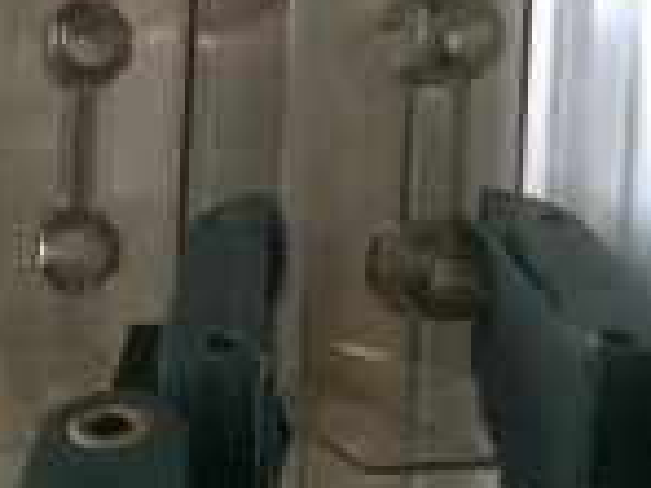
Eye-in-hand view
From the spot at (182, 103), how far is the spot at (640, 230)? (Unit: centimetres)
The spot at (182, 103) and the spot at (640, 230) sit about 5.4 cm from each other.
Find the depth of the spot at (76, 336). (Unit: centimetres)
Relative to the camera, the spot at (76, 336) sits at a depth of 12.1 cm.
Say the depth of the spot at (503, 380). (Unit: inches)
The camera sees the spot at (503, 380) at a depth of 3.4 in.
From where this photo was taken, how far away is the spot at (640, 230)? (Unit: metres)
From where the picture was taken, the spot at (640, 230) is about 0.092 m away.
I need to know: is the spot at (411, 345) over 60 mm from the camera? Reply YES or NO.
YES.
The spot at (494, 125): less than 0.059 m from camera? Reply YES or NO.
NO.
